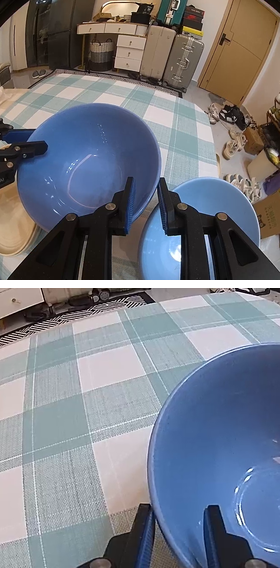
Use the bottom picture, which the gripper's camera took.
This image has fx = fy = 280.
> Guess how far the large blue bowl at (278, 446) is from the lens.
0.204 meters
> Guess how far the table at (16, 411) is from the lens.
0.363 meters
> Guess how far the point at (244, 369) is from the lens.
0.182 meters
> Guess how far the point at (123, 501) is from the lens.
0.258 meters
